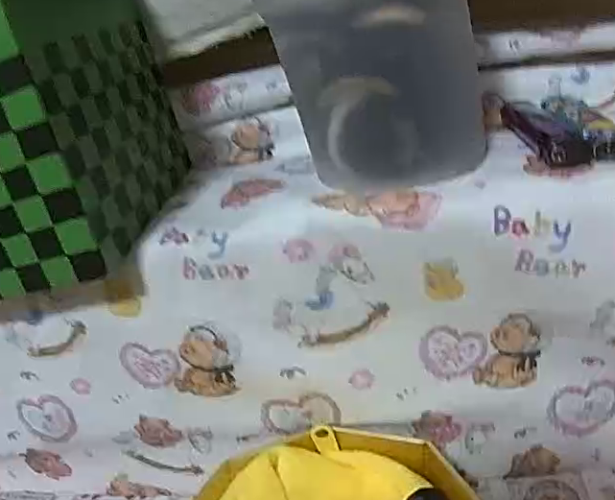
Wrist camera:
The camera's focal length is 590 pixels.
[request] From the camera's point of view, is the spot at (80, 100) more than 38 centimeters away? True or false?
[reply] false
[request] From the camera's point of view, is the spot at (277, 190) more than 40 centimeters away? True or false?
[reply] false
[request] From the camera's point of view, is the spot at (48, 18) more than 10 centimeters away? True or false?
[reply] true
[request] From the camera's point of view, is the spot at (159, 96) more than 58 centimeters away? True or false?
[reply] false
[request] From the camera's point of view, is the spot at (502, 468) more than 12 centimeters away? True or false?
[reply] true
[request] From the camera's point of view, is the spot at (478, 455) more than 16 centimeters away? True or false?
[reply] true
